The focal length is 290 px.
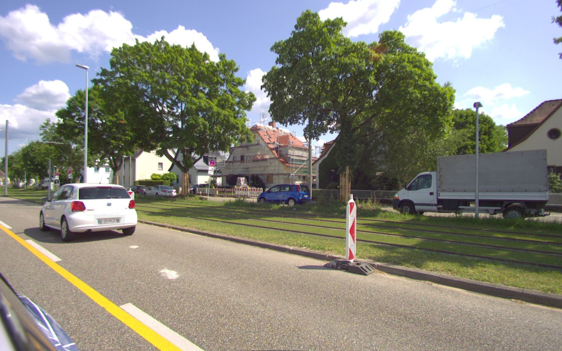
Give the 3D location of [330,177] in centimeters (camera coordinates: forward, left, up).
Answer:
(3295, -608, -38)

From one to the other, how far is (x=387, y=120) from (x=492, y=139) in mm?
31069

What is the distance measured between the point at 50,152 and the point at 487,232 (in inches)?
2798

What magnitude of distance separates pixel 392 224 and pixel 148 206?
28.5 feet

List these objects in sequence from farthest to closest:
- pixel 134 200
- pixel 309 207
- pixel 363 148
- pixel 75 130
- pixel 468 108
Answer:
1. pixel 468 108
2. pixel 75 130
3. pixel 363 148
4. pixel 309 207
5. pixel 134 200

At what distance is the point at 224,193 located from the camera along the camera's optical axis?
35.4 meters

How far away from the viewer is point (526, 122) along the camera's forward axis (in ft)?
76.0

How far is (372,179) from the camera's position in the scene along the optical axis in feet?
79.2

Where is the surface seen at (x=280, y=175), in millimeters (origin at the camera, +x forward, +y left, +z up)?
(36332, -499, -121)

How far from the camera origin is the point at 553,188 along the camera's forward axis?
10.9m

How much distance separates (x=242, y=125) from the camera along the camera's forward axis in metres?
26.7

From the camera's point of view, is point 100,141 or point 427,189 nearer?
point 427,189

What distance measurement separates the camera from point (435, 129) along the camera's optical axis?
1346cm

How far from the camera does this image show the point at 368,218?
43.0 feet

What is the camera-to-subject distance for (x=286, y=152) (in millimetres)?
38711

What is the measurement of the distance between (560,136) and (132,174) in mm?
64798

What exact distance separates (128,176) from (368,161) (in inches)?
2122

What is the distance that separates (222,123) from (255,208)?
10.2m

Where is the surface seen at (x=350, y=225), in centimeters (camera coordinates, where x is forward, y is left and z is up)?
(1074, -273, -183)

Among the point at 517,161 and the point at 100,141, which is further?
the point at 100,141

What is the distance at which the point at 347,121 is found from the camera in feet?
52.3

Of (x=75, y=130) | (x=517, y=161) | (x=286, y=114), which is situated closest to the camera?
(x=517, y=161)

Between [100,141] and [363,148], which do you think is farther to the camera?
[100,141]
